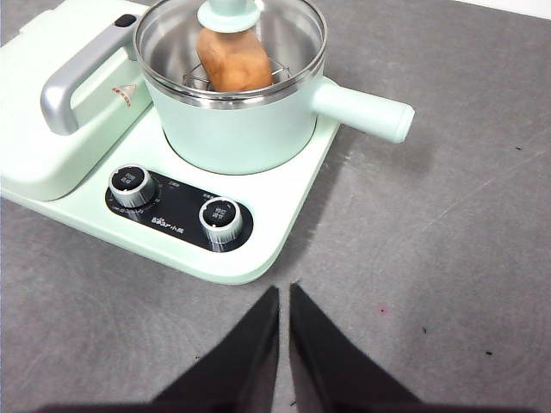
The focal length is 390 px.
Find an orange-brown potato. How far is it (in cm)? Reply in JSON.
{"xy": [234, 58], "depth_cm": 31.7}
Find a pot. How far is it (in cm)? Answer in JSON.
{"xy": [228, 132], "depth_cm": 30.6}
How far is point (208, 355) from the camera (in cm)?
8.1
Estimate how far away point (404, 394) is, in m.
0.07
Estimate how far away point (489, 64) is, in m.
0.53
